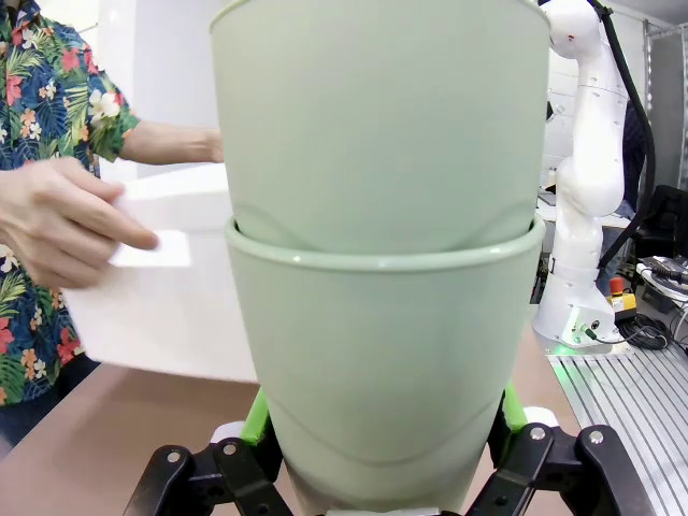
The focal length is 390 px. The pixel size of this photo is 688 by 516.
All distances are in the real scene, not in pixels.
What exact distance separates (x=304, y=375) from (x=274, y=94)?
5.6 cm

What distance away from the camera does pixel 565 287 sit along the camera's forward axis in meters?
0.728

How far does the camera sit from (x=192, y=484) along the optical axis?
0.276 feet

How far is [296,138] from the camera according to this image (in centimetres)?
6.2

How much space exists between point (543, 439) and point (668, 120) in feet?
12.600

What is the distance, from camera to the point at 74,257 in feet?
0.714

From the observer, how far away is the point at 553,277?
75.6 centimetres

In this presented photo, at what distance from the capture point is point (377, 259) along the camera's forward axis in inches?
2.58

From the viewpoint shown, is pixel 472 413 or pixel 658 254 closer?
pixel 472 413

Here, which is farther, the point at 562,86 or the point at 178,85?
the point at 562,86

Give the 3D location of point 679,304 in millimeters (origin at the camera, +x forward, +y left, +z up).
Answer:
(710, -829, -100)

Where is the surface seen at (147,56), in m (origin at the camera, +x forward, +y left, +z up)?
(1.667, 1.039, 1.092)

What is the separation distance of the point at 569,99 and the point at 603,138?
292.4cm

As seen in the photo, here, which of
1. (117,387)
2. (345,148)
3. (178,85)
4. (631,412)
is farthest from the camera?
(178,85)

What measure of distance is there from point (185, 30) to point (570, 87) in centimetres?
305.3

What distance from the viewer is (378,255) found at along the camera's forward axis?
66 millimetres

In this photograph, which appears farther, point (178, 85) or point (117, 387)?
point (178, 85)

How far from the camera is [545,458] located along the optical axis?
81 mm

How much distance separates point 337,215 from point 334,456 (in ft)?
0.196

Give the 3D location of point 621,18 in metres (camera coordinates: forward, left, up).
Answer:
(2.397, -2.532, 2.250)

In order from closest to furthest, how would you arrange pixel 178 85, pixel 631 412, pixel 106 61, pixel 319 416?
pixel 319 416, pixel 631 412, pixel 106 61, pixel 178 85

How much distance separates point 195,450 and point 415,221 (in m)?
0.365

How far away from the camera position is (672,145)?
94.99 inches
